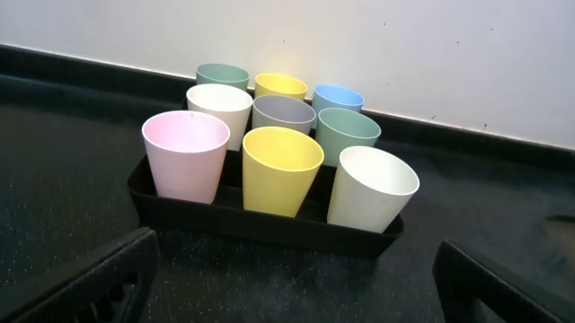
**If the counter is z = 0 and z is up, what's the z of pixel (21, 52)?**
It's 45 millimetres up.

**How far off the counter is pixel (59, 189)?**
Its height is 0 millimetres.

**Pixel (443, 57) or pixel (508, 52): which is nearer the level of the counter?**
Pixel (443, 57) is lower.

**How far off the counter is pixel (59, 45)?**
It's 61 millimetres up.

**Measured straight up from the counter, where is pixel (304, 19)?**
Its height is 171 millimetres.

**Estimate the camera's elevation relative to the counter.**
It's 224 millimetres up.

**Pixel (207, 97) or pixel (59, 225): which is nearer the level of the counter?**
It's pixel (59, 225).

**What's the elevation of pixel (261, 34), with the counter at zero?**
It's 137 millimetres up.

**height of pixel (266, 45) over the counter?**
Its height is 121 millimetres.

